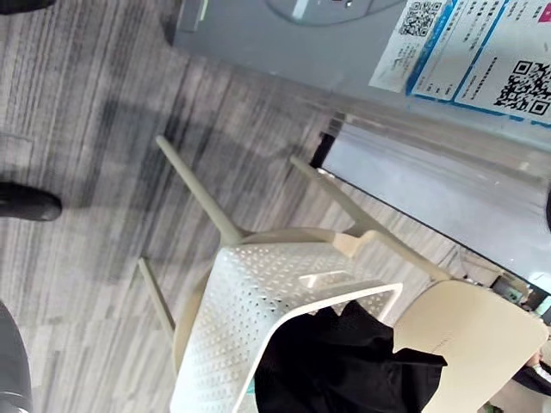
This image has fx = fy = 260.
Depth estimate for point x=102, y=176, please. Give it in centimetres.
64.6 centimetres
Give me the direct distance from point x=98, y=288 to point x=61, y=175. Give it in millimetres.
341 millimetres
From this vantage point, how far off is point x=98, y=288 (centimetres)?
75.6 centimetres
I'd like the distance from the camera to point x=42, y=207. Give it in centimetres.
59.0 centimetres
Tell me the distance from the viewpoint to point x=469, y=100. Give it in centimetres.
17.9 centimetres
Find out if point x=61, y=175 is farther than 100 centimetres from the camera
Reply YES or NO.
NO
